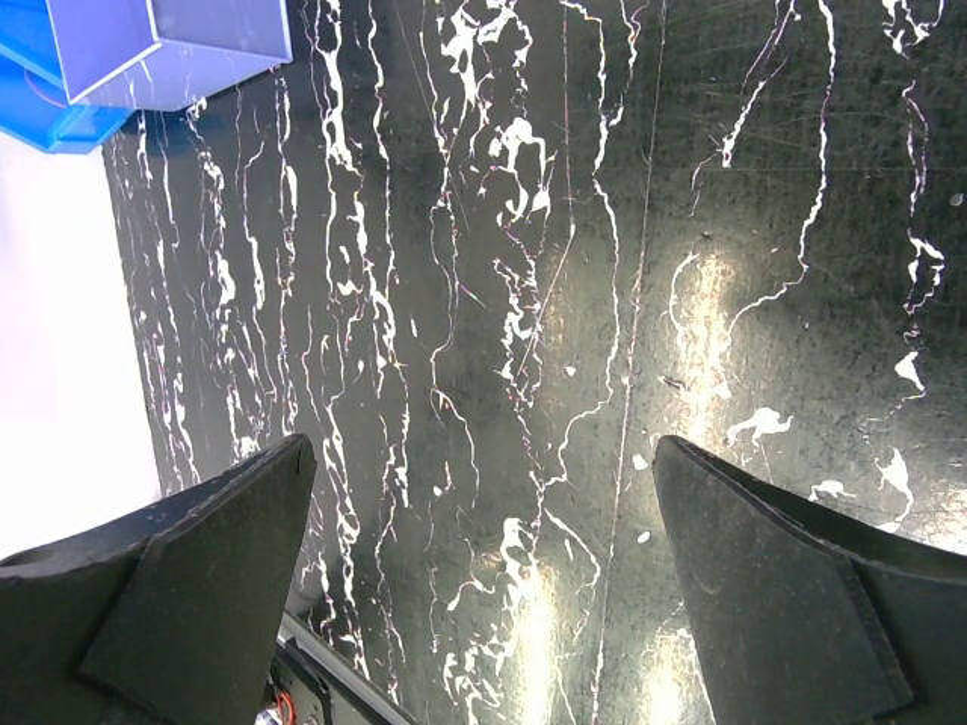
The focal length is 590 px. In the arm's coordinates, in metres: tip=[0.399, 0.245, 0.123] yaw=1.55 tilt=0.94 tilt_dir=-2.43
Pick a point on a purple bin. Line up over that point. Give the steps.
Purple bin: at (179, 37)
Spot straight below the gripper: (675, 370)
Error right in the picture ~ -0.237 m
Error up in the picture ~ 0.151 m
Picture right, in the arm's axes = (cos(yaw), sin(yaw)) = (cos(1.55), sin(1.55)) = (0.021, 1.000)
Picture up, in the arm's axes = (-sin(yaw), cos(yaw)) = (-1.000, 0.021)
Move = error right * picture right + error up * picture up = -0.237 * (0.021, 1.000) + 0.151 * (-1.000, 0.021) = (-0.156, -0.234) m
Target = tip + move = (0.399, 0.245) + (-0.156, -0.234) = (0.243, 0.011) m
Length of the move = sqrt((-0.156)**2 + (-0.234)**2) = 0.281 m
Lined up before moving (within 0.02 m)? 0.281 >= 0.02, so no
